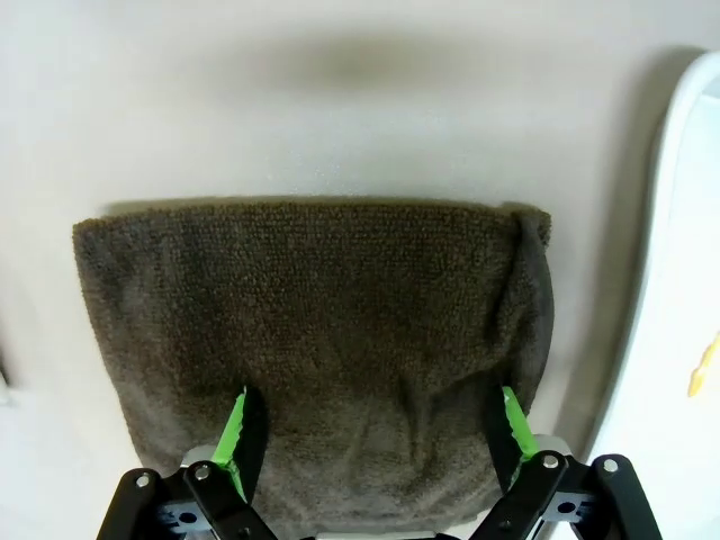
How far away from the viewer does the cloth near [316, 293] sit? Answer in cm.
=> approx. 12.1 cm
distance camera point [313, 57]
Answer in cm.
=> approx. 10.9 cm
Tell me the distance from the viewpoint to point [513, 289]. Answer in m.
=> approx. 0.124 m
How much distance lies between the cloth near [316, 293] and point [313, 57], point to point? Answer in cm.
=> approx. 7.0 cm
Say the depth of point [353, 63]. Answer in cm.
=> approx. 10.9 cm
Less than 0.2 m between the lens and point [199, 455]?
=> yes
